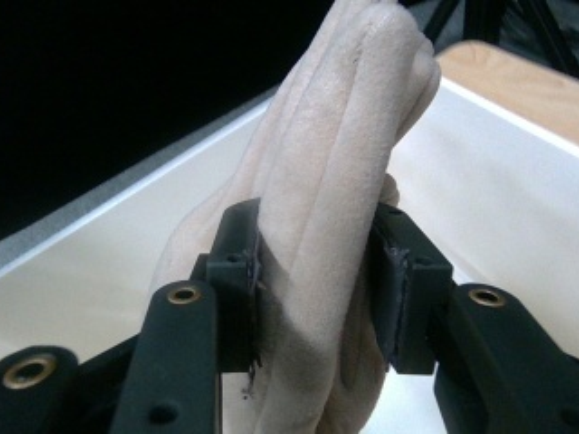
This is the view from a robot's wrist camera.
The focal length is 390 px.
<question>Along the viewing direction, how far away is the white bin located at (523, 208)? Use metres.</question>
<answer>roughly 0.20 m</answer>
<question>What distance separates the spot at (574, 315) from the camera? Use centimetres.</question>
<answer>roughly 21 cm</answer>
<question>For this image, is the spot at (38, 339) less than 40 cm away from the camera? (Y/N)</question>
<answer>Y</answer>
